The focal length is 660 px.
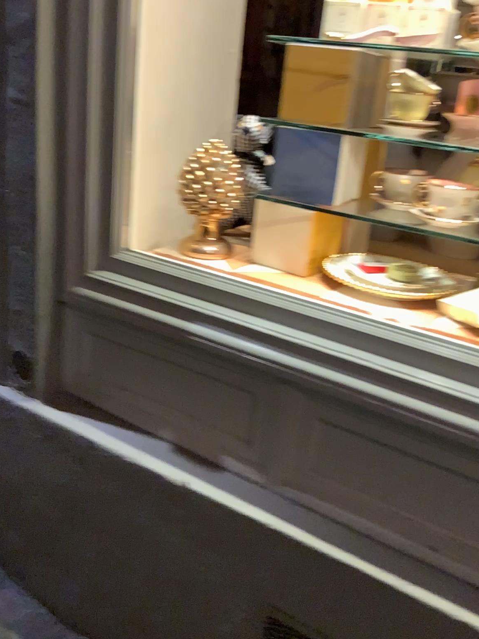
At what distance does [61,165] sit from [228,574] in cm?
81

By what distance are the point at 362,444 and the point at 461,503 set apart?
17 cm

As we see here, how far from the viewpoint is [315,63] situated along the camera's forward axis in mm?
1215

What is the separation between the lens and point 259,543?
44.6 inches

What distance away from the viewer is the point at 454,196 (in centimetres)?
125

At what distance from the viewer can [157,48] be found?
1303 millimetres

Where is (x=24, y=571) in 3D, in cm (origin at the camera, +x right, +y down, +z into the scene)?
(-49, 58, 155)

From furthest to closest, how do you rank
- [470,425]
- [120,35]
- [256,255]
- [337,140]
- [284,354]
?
[256,255]
[337,140]
[120,35]
[284,354]
[470,425]

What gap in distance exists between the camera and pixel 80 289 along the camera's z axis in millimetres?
1314

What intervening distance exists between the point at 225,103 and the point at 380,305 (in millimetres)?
713

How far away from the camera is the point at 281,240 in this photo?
1.35 metres

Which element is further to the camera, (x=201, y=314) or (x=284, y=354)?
(x=201, y=314)

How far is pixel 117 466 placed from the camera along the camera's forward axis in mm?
1274

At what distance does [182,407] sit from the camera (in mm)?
1273

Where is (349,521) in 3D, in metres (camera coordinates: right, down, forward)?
(0.18, 0.33, 1.11)

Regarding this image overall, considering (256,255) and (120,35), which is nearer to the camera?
(120,35)

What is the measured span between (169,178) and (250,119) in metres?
0.22

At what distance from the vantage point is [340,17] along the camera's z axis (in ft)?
4.19

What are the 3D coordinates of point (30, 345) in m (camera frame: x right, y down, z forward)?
(-0.45, 0.06, 1.43)

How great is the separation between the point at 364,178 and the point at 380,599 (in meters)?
0.80

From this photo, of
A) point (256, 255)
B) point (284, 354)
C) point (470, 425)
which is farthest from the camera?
point (256, 255)

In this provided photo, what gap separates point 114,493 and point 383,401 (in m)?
0.59

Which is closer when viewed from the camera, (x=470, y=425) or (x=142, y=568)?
(x=470, y=425)
